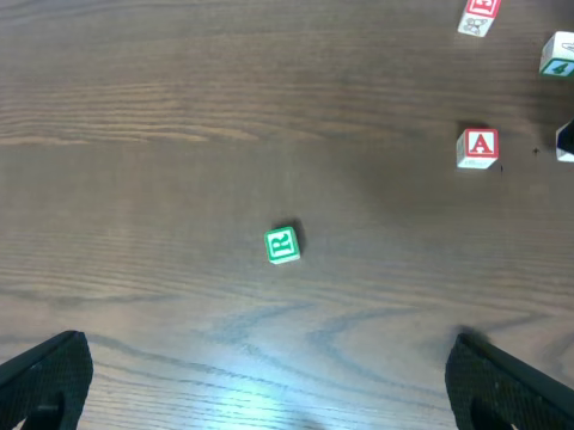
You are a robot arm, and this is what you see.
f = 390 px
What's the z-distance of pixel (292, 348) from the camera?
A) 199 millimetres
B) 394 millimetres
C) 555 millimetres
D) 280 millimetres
B)
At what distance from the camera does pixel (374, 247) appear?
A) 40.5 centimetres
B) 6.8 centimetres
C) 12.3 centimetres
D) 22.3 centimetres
A)
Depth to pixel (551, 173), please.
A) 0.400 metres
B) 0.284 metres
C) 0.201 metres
A)
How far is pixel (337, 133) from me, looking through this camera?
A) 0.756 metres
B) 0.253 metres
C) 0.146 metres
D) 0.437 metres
D)
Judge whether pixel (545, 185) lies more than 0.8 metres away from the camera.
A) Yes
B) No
B)
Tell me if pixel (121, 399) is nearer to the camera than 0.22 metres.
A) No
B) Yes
A)
